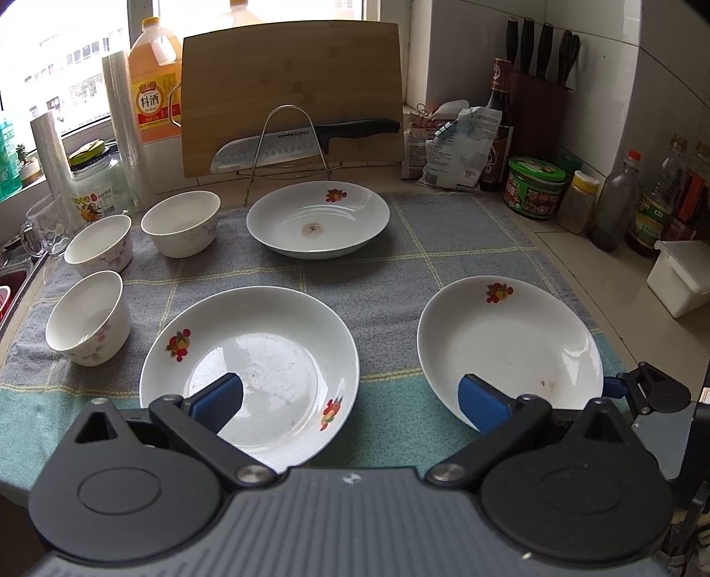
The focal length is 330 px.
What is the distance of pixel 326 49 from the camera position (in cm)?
40.8

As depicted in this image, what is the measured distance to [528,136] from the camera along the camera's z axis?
477 millimetres

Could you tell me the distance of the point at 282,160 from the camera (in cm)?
46.4

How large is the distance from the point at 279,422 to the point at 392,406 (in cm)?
8.9

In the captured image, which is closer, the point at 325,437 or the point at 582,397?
the point at 325,437

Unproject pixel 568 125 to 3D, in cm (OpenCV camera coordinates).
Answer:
(40.4, -31.9, 45.6)

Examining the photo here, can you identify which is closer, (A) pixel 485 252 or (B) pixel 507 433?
(B) pixel 507 433

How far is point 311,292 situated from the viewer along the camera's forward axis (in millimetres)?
343

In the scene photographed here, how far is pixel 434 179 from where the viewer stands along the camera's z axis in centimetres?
52.4

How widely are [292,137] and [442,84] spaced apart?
0.302 metres

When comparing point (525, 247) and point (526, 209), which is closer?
point (525, 247)

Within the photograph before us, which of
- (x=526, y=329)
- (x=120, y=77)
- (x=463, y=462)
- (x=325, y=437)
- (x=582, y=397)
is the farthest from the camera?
(x=120, y=77)

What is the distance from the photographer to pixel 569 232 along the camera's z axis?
1.505ft

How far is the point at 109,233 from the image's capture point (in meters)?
0.372

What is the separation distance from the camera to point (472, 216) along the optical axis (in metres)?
0.467

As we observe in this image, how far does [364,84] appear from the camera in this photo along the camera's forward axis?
439 mm

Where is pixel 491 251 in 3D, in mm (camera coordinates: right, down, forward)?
(183, -59, 402)

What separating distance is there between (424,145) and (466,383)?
500mm

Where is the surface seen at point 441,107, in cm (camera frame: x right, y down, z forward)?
(16.2, -34.3, 51.1)

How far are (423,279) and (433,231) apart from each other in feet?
0.335

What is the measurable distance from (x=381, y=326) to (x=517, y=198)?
347 mm

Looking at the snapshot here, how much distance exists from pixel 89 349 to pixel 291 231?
0.923 feet

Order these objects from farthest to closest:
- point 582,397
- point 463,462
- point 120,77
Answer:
point 120,77 > point 582,397 > point 463,462
